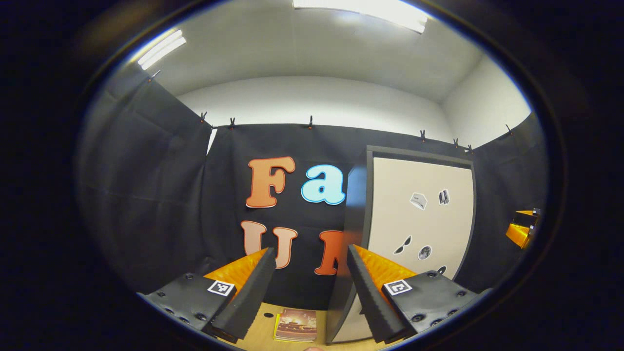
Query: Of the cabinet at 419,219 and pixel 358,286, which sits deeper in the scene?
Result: cabinet at 419,219
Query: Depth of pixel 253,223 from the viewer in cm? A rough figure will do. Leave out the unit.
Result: 75
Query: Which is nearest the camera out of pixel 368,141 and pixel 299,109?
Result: pixel 368,141
